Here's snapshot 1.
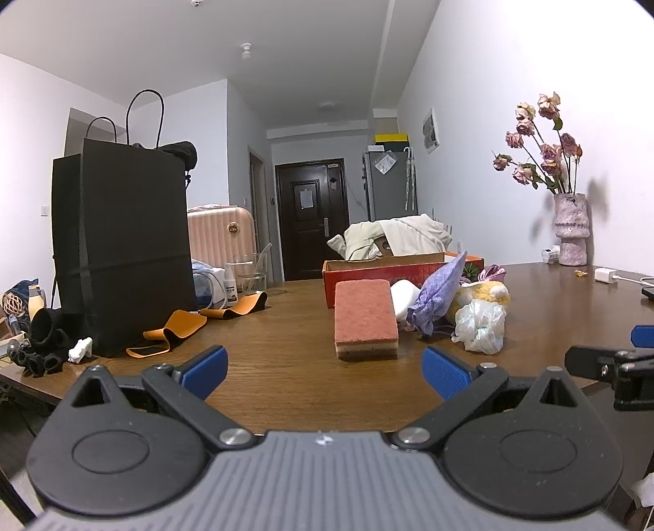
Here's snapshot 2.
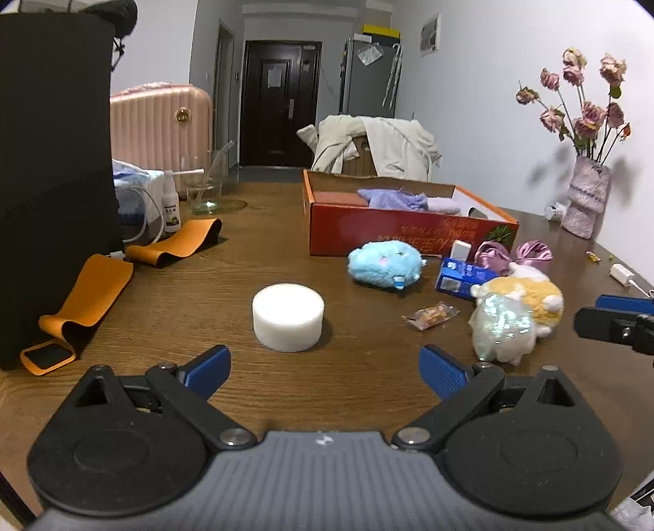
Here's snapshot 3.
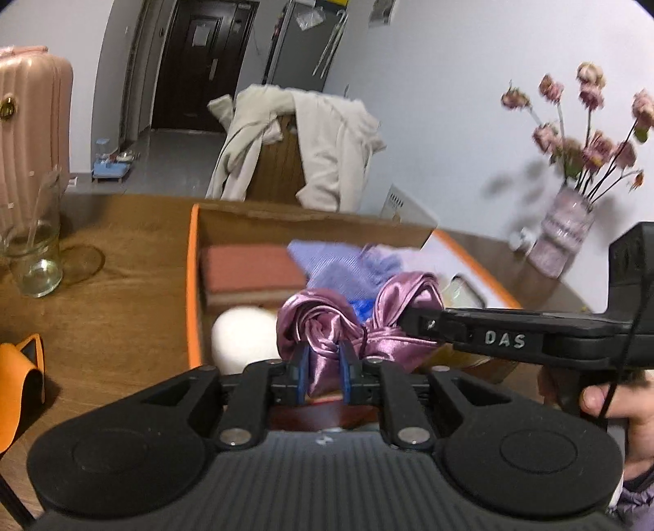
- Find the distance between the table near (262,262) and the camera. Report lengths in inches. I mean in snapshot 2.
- Roughly 14.6 inches
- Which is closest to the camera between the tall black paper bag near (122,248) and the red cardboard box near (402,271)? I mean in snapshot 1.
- The tall black paper bag
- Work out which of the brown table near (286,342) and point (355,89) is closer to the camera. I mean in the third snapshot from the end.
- The brown table near (286,342)
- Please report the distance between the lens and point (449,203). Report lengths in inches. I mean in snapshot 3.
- Roughly 45.0 inches
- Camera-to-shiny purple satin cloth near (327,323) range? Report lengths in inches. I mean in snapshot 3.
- Roughly 6.4 inches
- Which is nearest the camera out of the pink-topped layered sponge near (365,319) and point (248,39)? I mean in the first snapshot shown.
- The pink-topped layered sponge near (365,319)
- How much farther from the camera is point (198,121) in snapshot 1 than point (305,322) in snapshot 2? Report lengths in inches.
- 101.1 inches
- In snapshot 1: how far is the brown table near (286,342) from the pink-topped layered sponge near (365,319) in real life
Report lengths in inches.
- Roughly 4.9 inches
